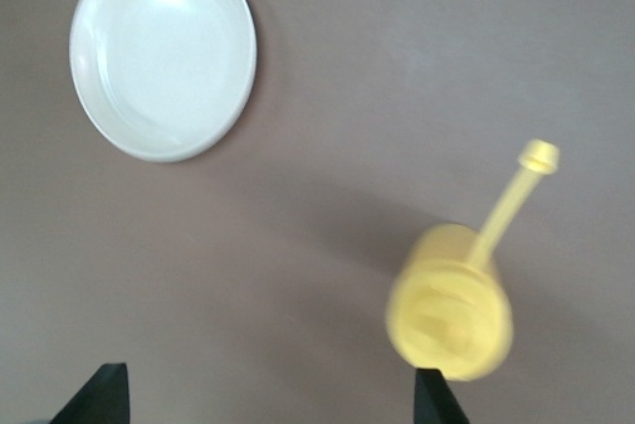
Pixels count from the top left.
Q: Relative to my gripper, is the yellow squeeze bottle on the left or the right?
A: Right
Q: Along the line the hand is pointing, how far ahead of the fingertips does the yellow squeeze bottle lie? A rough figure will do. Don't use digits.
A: Nine centimetres
